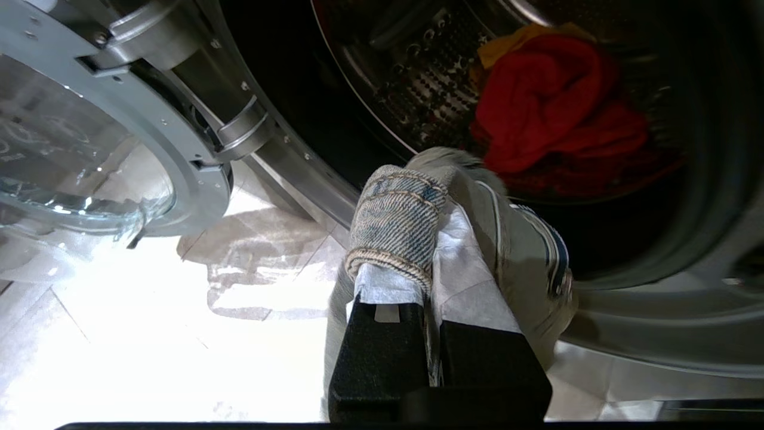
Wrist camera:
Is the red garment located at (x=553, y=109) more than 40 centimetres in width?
No.

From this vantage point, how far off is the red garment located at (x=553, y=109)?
54.9 centimetres.

